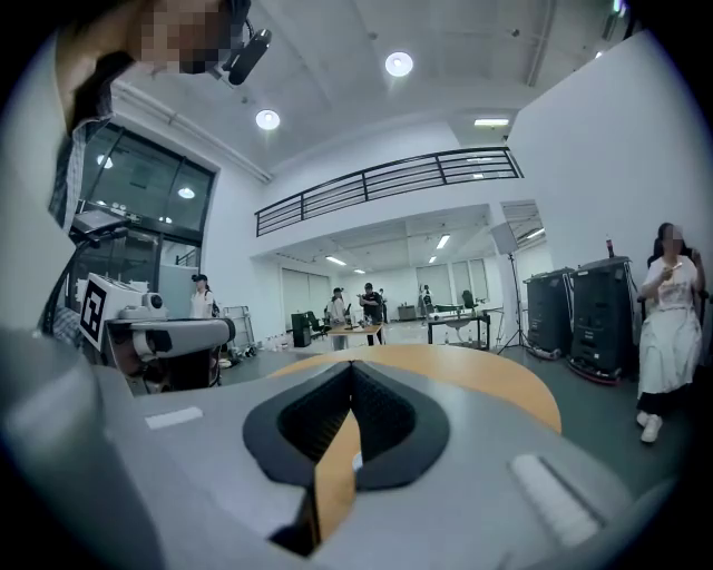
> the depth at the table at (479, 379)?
0.41 m.
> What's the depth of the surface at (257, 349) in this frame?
3.35 m.
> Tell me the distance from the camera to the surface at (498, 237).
1.64 m.
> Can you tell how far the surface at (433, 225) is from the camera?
3.16 m.
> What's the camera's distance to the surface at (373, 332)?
2.62 m.
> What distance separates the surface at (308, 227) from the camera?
3.01 m.
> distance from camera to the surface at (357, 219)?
2.68 m.
